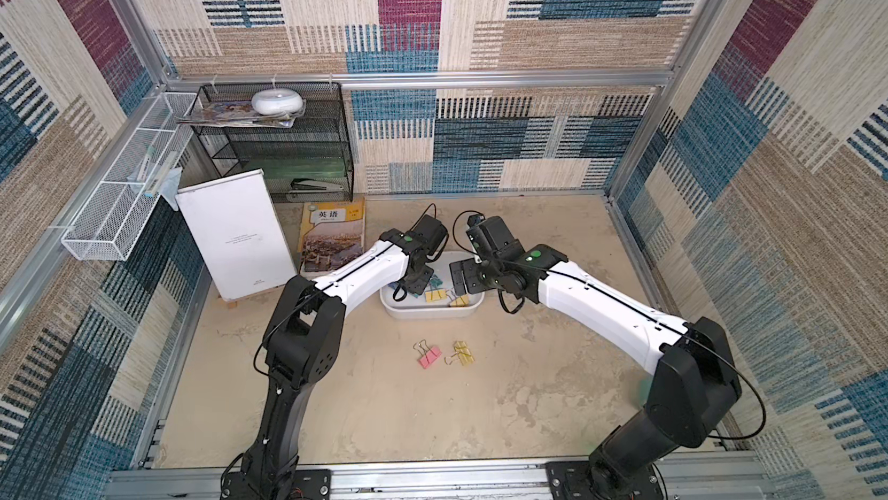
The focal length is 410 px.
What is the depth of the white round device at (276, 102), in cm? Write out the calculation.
Opposite edges: (251, 102), (302, 102)
Physical span ≈ 11.1 cm
Span in the image = 302 - 251 = 51 px
Distance from the camera = focal length · physical span / span in the image = 410 · 11.1 / 51 = 89.2 cm
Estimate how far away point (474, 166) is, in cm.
119.3
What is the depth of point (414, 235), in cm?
78.5
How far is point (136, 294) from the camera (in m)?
0.856
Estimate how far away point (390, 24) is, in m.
0.872
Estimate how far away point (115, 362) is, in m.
0.792
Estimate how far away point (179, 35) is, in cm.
87.9
